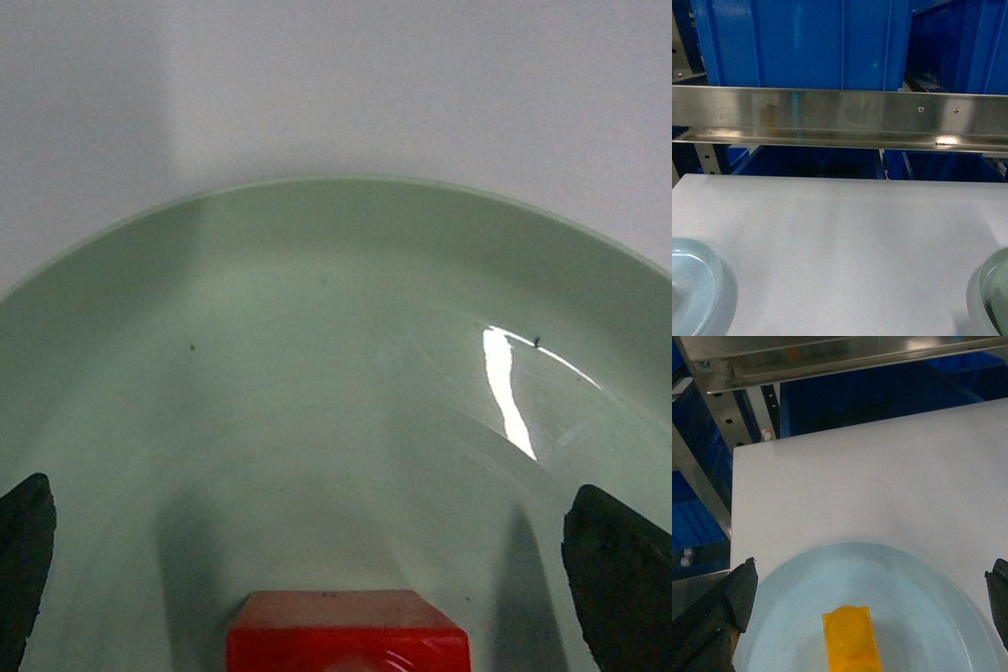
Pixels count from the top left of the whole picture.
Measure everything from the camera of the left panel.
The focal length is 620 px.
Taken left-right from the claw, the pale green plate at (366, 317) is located 1.4 centimeters to the right.
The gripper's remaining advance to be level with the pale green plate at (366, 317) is 3.8 centimeters.
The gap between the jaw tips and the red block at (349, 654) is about 2.4 centimeters.
